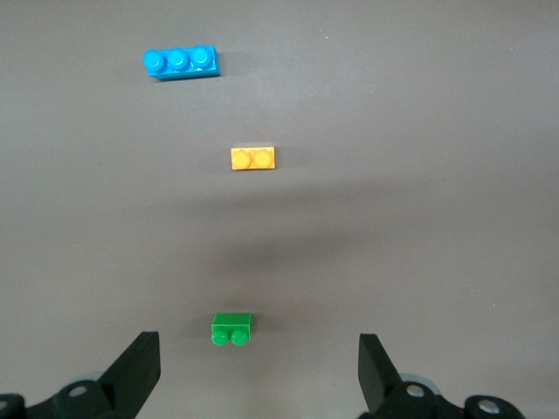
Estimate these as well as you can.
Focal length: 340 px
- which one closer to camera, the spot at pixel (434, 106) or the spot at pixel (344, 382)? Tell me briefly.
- The spot at pixel (434, 106).
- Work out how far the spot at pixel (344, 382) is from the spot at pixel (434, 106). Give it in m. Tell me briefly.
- About 0.507 meters, straight-line.
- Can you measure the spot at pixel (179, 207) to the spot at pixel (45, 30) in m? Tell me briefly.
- Around 0.309 meters.
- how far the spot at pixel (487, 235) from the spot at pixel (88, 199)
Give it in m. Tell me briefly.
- Just about 0.657 meters.
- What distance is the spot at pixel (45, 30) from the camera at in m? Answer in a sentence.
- The depth is 0.477 meters.
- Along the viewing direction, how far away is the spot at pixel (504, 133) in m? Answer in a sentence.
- It's about 0.524 meters away.
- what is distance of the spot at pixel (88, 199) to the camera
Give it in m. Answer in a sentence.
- I'd estimate 0.537 meters.
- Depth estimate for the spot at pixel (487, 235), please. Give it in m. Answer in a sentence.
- It's roughly 0.564 meters from the lens.
